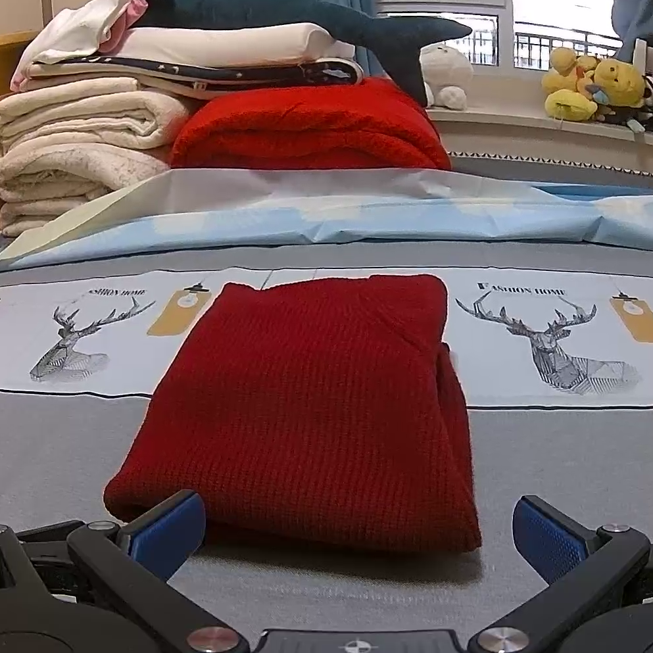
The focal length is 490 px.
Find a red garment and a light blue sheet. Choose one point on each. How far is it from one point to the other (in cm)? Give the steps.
Red garment: at (311, 407), depth: about 34.2 cm
Light blue sheet: at (205, 208), depth: about 92.8 cm
Gap across the image: about 46.6 cm
Depth gap = 92.8 - 34.2 = 58.6 cm
Straight-line distance = sqrt(gap across the image^2 + depth gap^2) = sqrt(46.6^2 + 58.6^2) = 74.9 cm
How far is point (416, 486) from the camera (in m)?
0.299
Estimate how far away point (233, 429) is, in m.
0.336
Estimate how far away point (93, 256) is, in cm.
84.3
